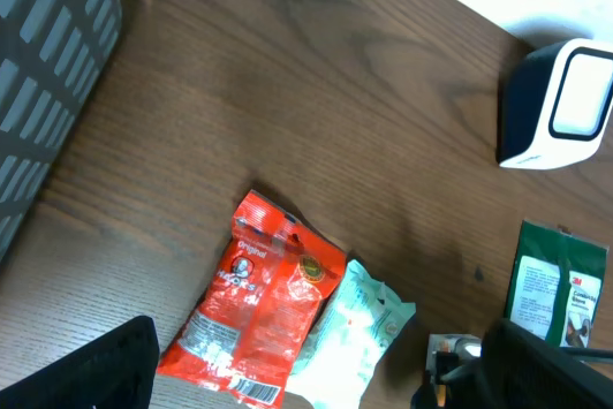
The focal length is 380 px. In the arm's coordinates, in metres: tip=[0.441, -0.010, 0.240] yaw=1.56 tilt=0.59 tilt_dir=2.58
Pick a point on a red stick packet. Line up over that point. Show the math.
Red stick packet: at (234, 353)
Where the gripper would land: (225, 256)
Gap right in the image ~ 0.009 m
Gap up in the image ~ -0.077 m
Image right, in the arm's axes = (cos(yaw), sin(yaw)) = (cos(1.56), sin(1.56)) = (0.011, 1.000)
Image up, in the arm's axes = (-sin(yaw), cos(yaw)) = (-1.000, 0.011)
Move = gap right * image right + gap up * image up = 0.009 * (0.011, 1.000) + (-0.077) * (-1.000, 0.011) = (0.077, 0.008) m
New position = tip + move = (0.441, -0.010) + (0.077, 0.008) = (0.518, -0.002) m
Length of the move = sqrt(0.077**2 + 0.008**2) = 0.077 m
Lined up before moving (within 0.02 m)? 0.077 >= 0.02, so no
